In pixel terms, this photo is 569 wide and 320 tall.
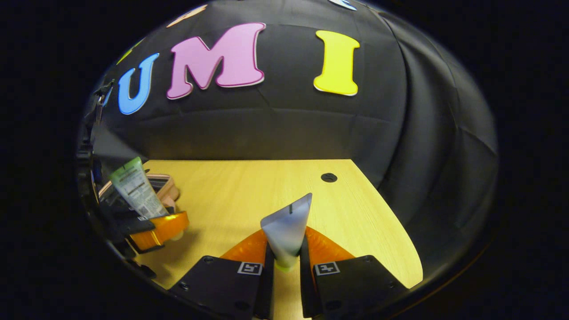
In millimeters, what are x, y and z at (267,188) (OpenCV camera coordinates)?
(-50, 80, 406)

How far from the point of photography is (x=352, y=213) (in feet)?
0.996

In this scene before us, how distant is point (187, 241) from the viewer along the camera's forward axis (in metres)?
0.218

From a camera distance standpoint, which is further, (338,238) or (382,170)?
(382,170)

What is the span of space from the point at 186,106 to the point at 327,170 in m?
0.571

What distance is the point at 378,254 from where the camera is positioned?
7.22 inches

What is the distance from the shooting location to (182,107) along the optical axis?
1.218 ft

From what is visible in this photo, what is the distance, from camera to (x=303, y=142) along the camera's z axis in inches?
19.85

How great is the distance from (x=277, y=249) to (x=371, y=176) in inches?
26.13

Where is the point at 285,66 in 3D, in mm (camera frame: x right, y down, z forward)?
(1, -335, 332)

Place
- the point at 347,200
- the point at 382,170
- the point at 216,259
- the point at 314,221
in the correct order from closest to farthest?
the point at 216,259, the point at 314,221, the point at 347,200, the point at 382,170

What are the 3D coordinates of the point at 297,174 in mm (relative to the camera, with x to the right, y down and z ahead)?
(39, 37, 471)

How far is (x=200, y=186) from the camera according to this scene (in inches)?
16.09

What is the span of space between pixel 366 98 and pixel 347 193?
38.2 centimetres

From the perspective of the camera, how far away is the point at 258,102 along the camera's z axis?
0.402 meters

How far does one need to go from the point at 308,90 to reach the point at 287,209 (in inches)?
16.67

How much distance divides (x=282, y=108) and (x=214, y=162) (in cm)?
36.8

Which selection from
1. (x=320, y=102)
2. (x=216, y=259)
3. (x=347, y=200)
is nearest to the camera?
(x=216, y=259)

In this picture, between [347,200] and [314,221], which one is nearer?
[314,221]

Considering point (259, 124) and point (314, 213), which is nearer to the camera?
point (314, 213)

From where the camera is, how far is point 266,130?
468mm

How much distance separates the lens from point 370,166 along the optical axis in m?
0.571

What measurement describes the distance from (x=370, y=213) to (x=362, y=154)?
330mm
